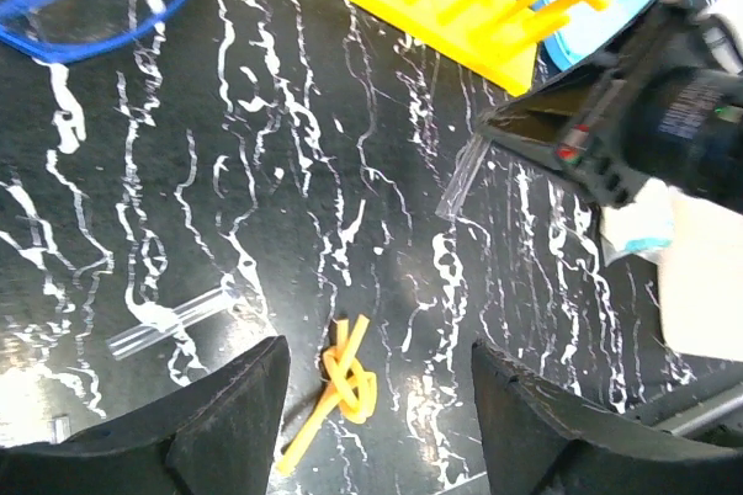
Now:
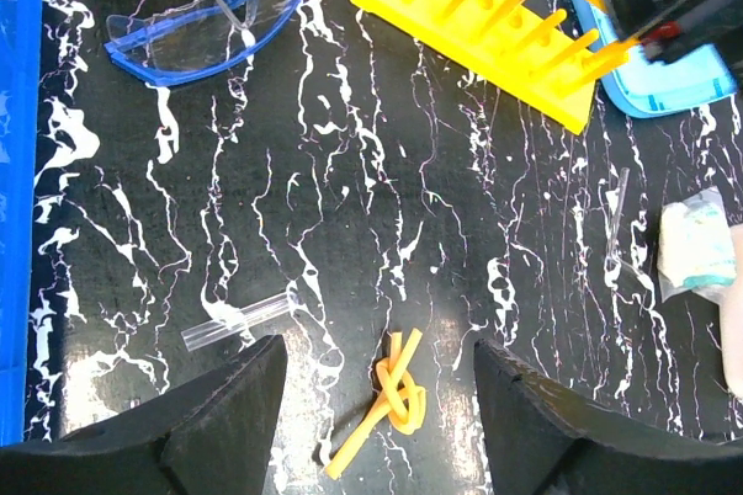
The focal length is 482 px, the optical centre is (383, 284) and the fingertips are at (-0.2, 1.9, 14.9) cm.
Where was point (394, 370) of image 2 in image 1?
[342, 358]
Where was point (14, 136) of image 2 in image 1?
out of view
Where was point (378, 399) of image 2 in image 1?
[328, 389]
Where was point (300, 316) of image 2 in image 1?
[240, 310]
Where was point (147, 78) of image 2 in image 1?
[35, 53]
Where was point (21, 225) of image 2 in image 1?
out of view
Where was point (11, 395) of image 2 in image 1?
out of view
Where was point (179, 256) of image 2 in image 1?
[96, 257]
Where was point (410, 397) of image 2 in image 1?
[360, 384]
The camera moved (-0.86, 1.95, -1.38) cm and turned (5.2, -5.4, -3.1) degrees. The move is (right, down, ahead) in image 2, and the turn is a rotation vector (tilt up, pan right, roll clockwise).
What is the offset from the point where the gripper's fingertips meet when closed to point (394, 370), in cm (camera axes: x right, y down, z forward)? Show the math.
In image 1: (342, 358)
Lens distortion: small
With the camera's turn undone = (342, 358) rotated by (-5.2, 5.4, 3.1) degrees = (382, 402)
Disparity in y = 402 - 370 = 32 px
Pixels from centre = 402 - 284 = 118 px
Depth = (focal length × move down - pixels from centre × move ahead) / disparity = (482 × 1.95 - 118 × (-1.38)) / 32 = (939.9 - (-162.84)) / 32 = 1102.74 / 32 = 34.5 cm
Right of the camera = (x - centre x) × depth / focal length = (394 - 383) × 34.5 / 482 = 0.8 cm
Down from the camera = (y - centre y) × depth / focal length = (370 - 284) × 34.5 / 482 = 6.2 cm
Offset = (right, down, depth) - fingertips = (0.8, 6.2, 34.5) - (-0.2, 1.9, 14.9) = (1.0, 4.3, 19.6) cm
Between the fingers? no
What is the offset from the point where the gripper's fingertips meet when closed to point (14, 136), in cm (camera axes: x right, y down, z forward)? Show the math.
In image 1: out of view, so can't triangulate
Estimated depth ≈ 26.2 cm
Right of the camera ≈ -20.4 cm
Down from the camera ≈ -8.2 cm
Offset = (right, down, depth) - fingertips = (-20.4, -8.2, 26.2) - (-0.2, 1.9, 14.9) = (-20.2, -10.1, 11.3) cm
Between the fingers? no
